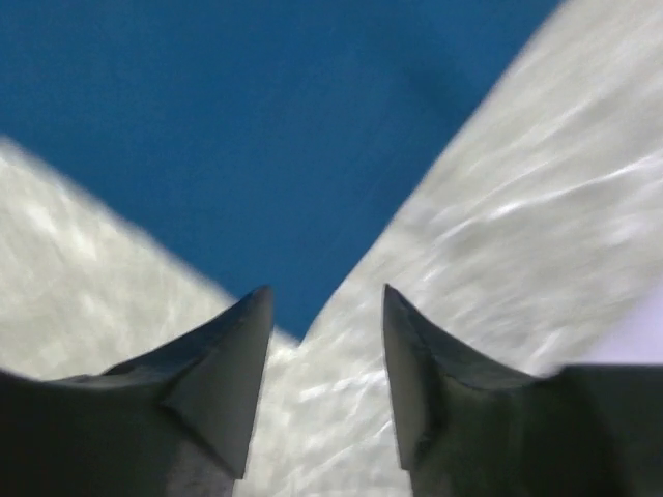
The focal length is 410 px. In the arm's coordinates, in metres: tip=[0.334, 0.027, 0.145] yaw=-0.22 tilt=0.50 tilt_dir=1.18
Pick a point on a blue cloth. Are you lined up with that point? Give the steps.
Blue cloth: at (261, 132)
Going straight down, the gripper lands at: (315, 196)
Offset right in the image ≈ -0.033 m
Offset up in the image ≈ 0.044 m
Image right, in the arm's axes = (cos(yaw), sin(yaw)) = (cos(-0.22), sin(-0.22)) = (0.976, -0.218)
Image up, in the arm's axes = (-sin(yaw), cos(yaw)) = (0.218, 0.976)
Move = offset right · image right + offset up · image up = -0.033 · (0.976, -0.218) + 0.044 · (0.218, 0.976) = (-0.023, 0.050) m
Target = tip + move = (0.334, 0.027) + (-0.023, 0.050) = (0.311, 0.077) m
Distance to move = √((-0.023)² + 0.050²) = 0.055 m
Lined up (within 0.02 m)? 0.055 ≥ 0.02, so no
